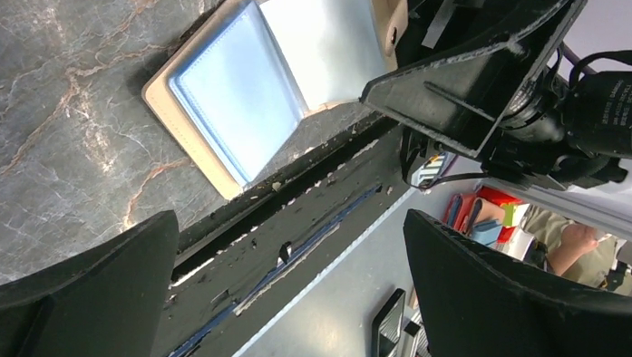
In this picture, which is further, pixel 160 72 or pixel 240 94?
pixel 240 94

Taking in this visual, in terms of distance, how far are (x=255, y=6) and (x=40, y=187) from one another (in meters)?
0.140

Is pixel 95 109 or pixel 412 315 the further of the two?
pixel 412 315

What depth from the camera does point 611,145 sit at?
26.7 centimetres

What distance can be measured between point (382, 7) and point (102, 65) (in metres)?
0.181

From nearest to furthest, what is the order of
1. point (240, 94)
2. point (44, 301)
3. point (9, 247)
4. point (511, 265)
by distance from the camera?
1. point (44, 301)
2. point (511, 265)
3. point (9, 247)
4. point (240, 94)

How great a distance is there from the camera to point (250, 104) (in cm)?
23.4

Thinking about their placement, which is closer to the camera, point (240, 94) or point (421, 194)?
point (240, 94)

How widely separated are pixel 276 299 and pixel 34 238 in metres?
0.220

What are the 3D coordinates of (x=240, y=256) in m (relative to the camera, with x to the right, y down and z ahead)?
(-0.058, 0.059, 0.297)

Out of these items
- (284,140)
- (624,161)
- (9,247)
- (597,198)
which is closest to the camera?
(9,247)

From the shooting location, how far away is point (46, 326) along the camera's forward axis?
0.222 ft

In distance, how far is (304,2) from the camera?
23.0 centimetres

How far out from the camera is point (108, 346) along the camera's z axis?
0.298 feet

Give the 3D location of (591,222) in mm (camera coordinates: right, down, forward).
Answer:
(505, 80, 744)

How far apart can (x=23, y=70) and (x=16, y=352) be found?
0.128m

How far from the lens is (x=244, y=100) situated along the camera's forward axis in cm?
22.9

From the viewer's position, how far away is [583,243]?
4.164ft

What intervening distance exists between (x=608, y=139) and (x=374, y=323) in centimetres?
43.9

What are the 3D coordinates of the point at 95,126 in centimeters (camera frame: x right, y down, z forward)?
(-10.2, -2.4, 17.5)

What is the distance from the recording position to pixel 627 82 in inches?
10.07

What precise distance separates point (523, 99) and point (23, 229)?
291 mm

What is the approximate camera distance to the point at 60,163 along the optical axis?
0.553 ft
